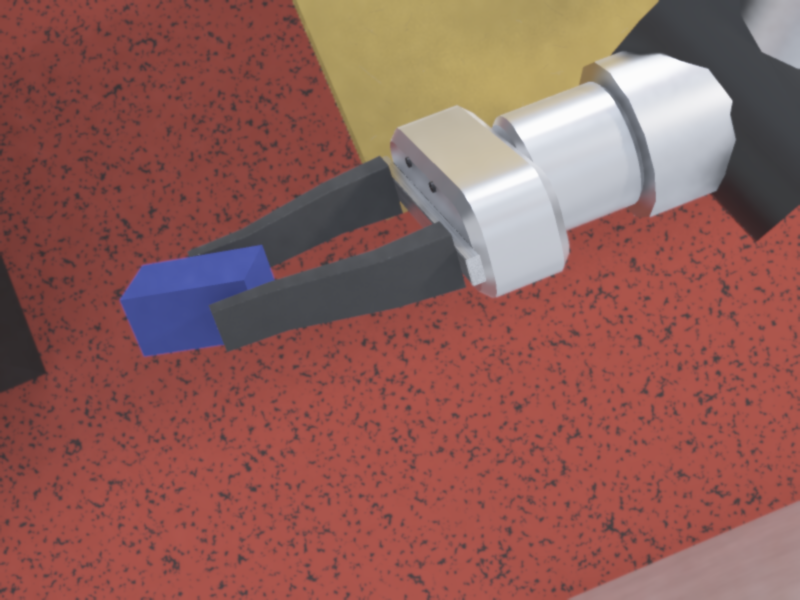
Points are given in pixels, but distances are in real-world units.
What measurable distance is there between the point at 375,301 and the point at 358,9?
26.5 centimetres

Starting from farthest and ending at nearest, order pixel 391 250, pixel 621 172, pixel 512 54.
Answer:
pixel 512 54, pixel 621 172, pixel 391 250

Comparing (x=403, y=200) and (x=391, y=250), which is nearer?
(x=391, y=250)

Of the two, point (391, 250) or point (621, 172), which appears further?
point (621, 172)

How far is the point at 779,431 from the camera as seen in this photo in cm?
145.6

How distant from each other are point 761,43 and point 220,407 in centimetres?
103.6

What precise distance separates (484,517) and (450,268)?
0.973 meters

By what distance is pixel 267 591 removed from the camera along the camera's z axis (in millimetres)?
1466

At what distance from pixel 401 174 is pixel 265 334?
0.113 meters

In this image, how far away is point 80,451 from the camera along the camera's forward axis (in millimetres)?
1498

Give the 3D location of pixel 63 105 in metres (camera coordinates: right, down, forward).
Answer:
(-0.394, -0.228, 1.550)

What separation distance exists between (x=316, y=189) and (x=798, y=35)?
21.7 cm

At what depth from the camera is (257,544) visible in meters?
1.473

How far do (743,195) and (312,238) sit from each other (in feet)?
0.624

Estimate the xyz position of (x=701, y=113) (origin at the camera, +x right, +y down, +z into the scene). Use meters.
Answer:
(0.126, -0.078, 0.552)

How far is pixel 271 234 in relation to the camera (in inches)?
23.05

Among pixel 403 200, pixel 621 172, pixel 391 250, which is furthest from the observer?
pixel 403 200

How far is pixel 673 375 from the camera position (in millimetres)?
1470

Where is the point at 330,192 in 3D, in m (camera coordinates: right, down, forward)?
(-0.031, -0.048, 0.594)

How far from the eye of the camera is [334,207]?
0.597 metres

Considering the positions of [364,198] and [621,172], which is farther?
[364,198]

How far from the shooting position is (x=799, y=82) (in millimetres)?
546

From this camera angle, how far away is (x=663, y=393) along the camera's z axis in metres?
1.469
